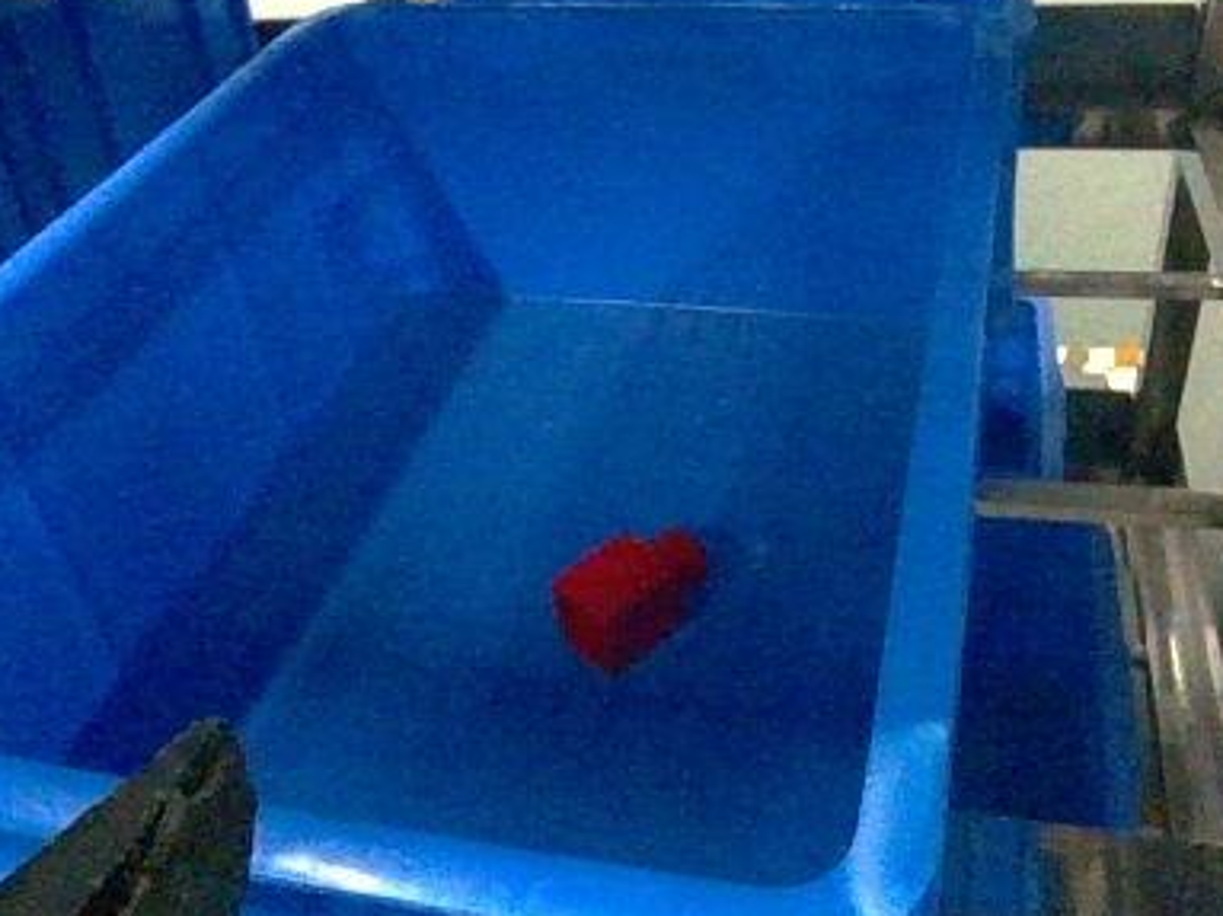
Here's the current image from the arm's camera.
Input: From this photo, how wide is the red block?
Output: 4.2 cm
Input: which is nearer, the red block or the blue box near [480, 295]
Output: the red block
Input: How far apart are the red block near [624, 598] and the blue box near [480, 295] in real space, point to point?
Output: 27.1 cm
